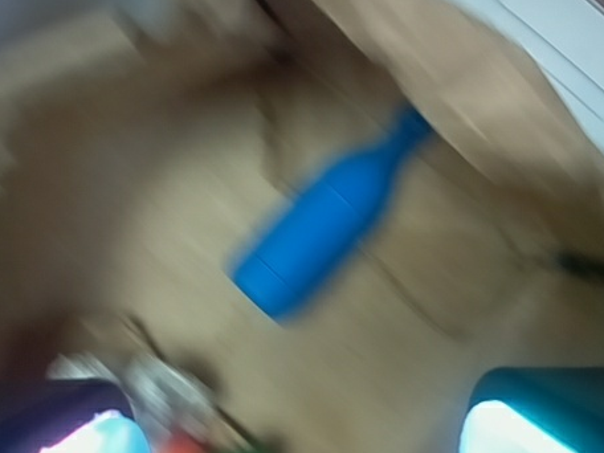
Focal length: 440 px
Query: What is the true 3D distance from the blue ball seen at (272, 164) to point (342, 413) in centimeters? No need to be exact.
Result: no blue ball in view
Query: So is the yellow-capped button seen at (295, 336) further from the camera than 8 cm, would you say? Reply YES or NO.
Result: can't see any yellow-capped button
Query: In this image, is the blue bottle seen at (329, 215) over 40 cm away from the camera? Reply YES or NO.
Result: NO
